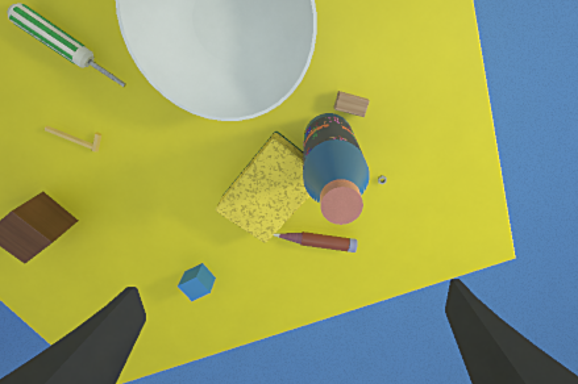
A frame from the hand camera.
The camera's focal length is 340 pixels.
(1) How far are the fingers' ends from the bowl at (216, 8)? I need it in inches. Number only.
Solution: 12
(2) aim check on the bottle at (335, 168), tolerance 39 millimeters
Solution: yes
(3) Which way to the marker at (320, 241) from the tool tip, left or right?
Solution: right
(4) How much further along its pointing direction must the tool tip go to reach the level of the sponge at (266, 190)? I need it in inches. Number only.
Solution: 10
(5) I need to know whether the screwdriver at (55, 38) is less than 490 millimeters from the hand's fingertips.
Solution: yes
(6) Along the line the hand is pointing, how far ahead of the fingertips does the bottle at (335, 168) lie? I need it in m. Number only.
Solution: 0.15
